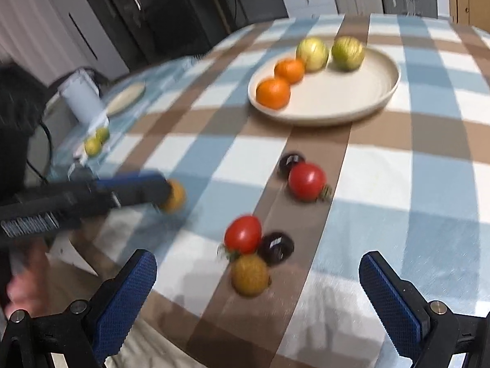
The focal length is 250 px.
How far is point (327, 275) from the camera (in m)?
0.17
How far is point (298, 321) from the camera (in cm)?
15.6
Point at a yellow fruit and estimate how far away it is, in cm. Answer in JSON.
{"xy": [250, 278], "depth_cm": 16.7}
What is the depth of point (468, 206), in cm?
15.5
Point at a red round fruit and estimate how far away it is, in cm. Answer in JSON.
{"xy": [244, 231], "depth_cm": 18.7}
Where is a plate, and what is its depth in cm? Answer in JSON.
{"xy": [135, 91], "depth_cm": 88.6}
